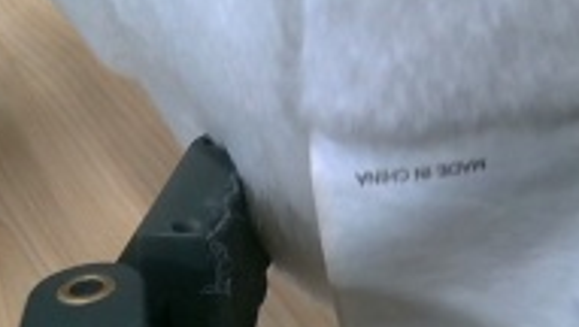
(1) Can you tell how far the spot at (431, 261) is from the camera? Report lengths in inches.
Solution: Its depth is about 2.9 in.
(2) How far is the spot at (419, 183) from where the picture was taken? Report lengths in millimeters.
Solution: It's roughly 68 mm from the lens.
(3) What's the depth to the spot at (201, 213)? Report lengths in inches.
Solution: Roughly 3.1 in.
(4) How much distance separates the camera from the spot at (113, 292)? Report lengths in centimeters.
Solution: Looks like 6.9 cm.
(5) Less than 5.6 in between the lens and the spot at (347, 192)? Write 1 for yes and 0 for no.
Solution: 1
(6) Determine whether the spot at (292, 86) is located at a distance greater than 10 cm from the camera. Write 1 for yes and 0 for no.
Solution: 0
